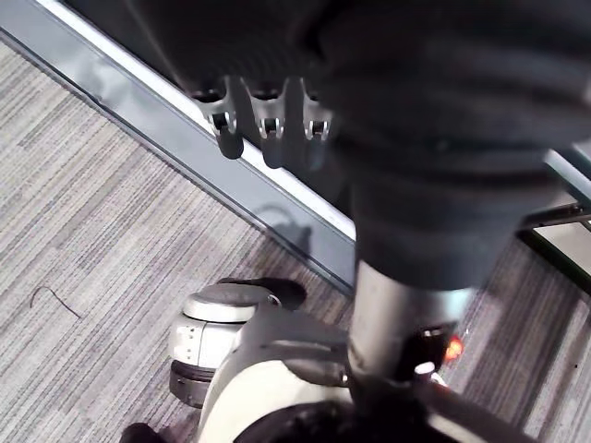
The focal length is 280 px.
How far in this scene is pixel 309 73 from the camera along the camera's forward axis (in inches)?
2.62

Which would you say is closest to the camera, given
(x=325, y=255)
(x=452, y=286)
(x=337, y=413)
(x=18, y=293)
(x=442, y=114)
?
(x=442, y=114)

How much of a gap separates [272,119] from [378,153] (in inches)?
4.36

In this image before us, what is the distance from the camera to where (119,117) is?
453mm

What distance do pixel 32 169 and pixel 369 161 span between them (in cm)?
72.0

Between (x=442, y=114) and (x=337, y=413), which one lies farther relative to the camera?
(x=337, y=413)

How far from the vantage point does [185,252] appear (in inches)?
21.80

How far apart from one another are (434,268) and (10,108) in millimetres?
811

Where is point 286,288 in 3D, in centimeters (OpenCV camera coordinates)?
(-3.4, 11.7, 56.3)

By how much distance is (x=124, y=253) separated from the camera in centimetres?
53.7

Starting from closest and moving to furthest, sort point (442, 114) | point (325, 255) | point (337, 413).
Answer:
1. point (442, 114)
2. point (337, 413)
3. point (325, 255)

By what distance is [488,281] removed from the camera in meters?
0.641

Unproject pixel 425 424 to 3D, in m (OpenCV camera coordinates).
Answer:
(0.036, 0.057, 0.083)

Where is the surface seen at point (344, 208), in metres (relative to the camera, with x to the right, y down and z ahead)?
(0.071, -0.039, 0.476)

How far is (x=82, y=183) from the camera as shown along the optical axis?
0.543 m

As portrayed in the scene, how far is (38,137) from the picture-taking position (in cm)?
54.1

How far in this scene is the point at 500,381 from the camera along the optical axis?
2.020ft

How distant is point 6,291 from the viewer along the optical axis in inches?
19.55

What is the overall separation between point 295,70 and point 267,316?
22.3 centimetres

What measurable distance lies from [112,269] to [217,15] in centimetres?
59.2

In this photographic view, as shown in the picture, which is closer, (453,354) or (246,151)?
(246,151)

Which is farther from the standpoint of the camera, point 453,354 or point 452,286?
point 453,354

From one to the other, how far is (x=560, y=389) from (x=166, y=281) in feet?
2.986
